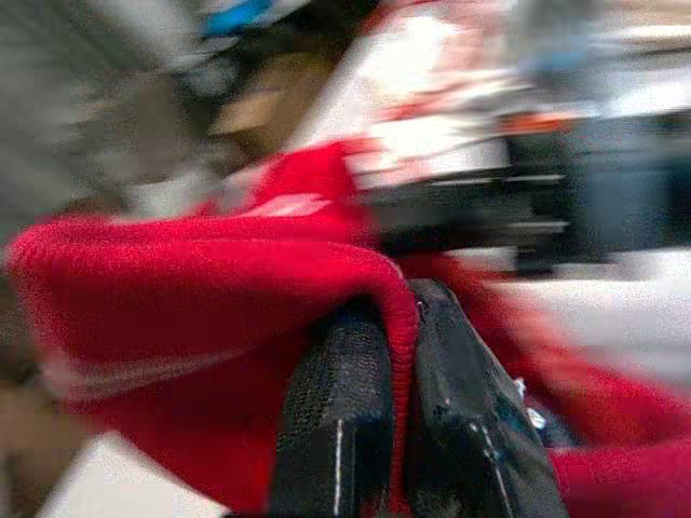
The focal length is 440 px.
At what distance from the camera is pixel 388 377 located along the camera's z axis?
0.062m

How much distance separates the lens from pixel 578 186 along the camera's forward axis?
13.7 centimetres

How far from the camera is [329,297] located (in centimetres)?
6.8

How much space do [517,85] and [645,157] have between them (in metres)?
0.372

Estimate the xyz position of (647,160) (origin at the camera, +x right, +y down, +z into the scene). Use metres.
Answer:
(0.091, -0.030, 0.134)

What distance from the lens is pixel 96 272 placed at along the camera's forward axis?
67mm

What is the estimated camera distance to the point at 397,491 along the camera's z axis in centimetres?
6.6

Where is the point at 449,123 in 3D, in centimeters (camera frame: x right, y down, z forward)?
(11.7, -15.8, 51.3)

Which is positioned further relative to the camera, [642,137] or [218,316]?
[642,137]

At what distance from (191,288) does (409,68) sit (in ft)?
1.914

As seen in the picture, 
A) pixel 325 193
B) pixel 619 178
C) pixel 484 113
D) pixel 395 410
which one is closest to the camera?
pixel 395 410

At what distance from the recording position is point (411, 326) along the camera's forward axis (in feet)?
0.224

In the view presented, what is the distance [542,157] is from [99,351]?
0.137 meters

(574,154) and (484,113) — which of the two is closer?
(574,154)

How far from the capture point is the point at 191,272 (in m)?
0.066

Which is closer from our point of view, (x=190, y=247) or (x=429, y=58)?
(x=190, y=247)

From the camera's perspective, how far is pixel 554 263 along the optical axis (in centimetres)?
15.2

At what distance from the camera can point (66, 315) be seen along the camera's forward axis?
2.85 inches

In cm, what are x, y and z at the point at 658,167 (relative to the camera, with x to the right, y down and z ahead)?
(9.4, -2.8, 13.3)

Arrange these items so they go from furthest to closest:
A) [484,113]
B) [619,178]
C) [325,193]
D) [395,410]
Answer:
[484,113], [325,193], [619,178], [395,410]
